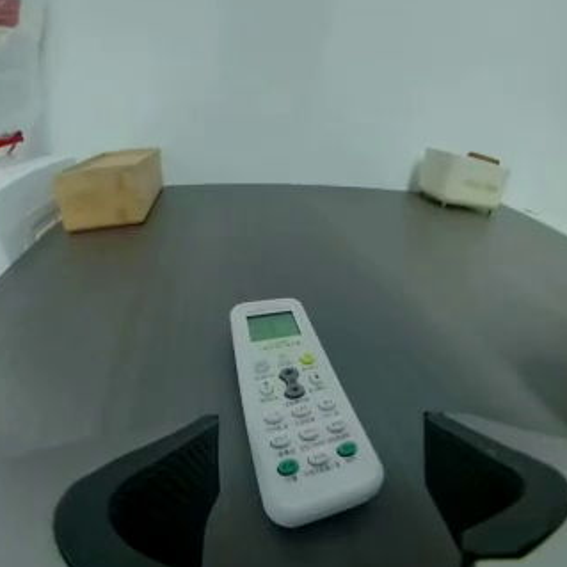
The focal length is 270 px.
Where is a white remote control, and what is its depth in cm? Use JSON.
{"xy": [315, 463], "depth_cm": 9.1}
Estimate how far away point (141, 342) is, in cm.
15.9
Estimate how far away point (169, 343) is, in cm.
16.2
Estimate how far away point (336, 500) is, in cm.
8.3
